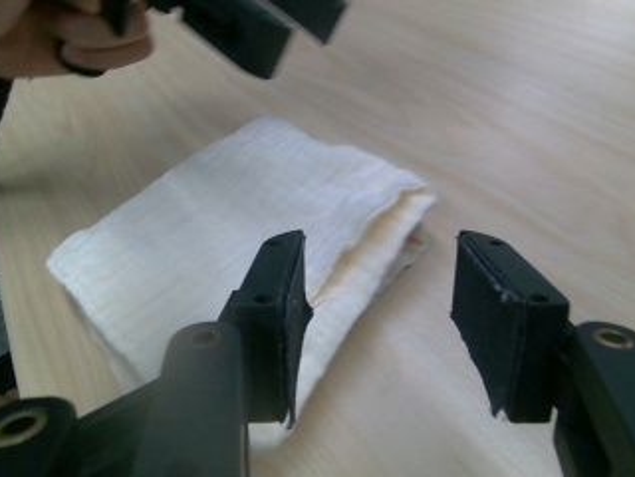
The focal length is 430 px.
Estimate depth: the spot at column 586, row 426.
Answer: Maybe 6.1 cm.
Nearer to camera: the spot at column 514, row 243, or the spot at column 487, row 56?
Answer: The spot at column 514, row 243 is nearer the lens.
Say whether the spot at column 332, row 251 sits closer to the lens than the spot at column 288, row 171 does. Write 1 for yes and 0 for no.
Answer: 1
Depth to the spot at column 112, row 50, please.
Answer: Estimated at 22.7 cm.
The spot at column 634, row 358 is how far from the camera?
Answer: It's 5.9 cm away.
What's the distance between the spot at column 332, row 251 and the spot at column 514, row 243?
Answer: About 8.1 cm apart.
